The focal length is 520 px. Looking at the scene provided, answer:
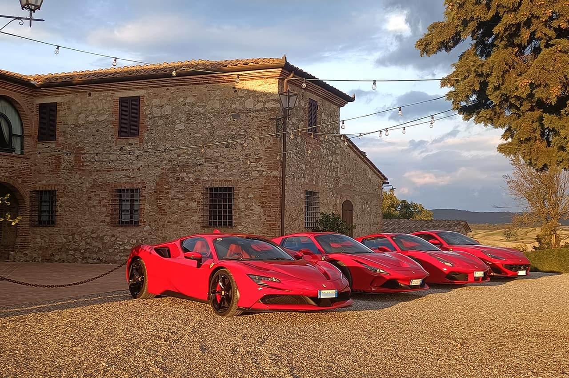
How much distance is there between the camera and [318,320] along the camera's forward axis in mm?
6883

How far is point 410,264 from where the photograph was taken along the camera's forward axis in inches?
376

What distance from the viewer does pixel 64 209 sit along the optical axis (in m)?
19.8

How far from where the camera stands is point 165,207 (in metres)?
18.2

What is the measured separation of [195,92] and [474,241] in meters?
10.4

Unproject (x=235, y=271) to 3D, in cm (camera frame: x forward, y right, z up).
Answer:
(683, -64, -110)

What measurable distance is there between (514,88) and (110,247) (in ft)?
49.5

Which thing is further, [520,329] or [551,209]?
[551,209]

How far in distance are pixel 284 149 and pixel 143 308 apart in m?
10.1

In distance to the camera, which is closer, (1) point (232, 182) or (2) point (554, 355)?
(2) point (554, 355)

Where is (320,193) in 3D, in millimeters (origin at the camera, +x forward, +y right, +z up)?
(19391, 1345, -175)

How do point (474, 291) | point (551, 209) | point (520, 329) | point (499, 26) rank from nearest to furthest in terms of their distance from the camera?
point (520, 329), point (499, 26), point (474, 291), point (551, 209)

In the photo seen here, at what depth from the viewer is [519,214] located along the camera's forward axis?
102 feet

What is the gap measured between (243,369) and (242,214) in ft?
41.6

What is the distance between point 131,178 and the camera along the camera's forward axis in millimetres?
18828

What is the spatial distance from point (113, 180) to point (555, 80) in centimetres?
1545

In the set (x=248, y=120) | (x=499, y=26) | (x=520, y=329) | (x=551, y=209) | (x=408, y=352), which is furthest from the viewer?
(x=551, y=209)

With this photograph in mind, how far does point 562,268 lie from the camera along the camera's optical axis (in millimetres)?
16938

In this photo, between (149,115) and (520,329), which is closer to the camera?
(520,329)

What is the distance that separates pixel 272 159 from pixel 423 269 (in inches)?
327

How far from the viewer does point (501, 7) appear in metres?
8.53

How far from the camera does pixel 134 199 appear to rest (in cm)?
1891

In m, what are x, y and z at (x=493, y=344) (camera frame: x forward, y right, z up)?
(5.64, 2.29, -1.70)
